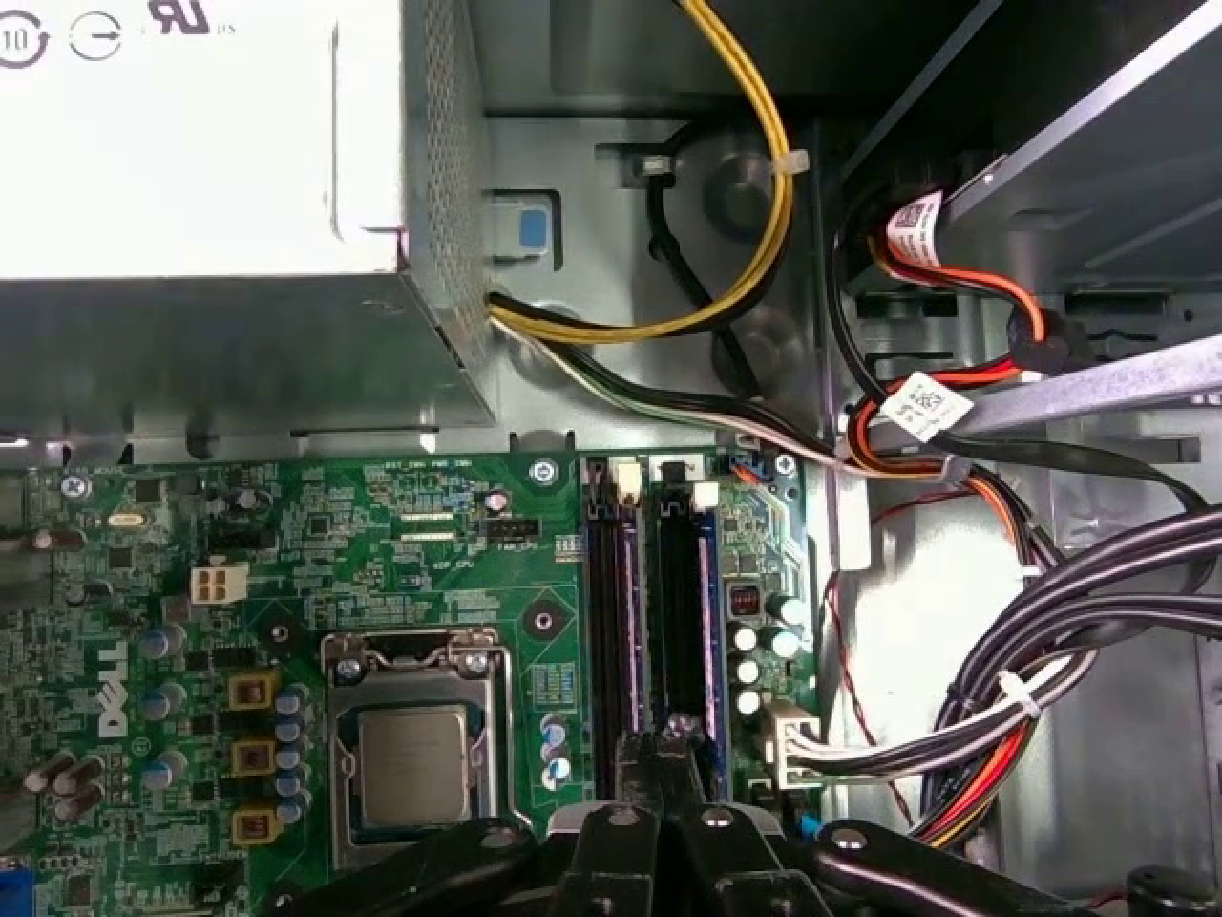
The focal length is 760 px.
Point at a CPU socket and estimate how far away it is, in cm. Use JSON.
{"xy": [417, 698], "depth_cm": 21.3}
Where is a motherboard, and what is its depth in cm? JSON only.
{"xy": [281, 669], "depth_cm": 21.5}
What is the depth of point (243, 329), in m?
0.104
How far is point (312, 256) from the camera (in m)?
0.082
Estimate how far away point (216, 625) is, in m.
0.214
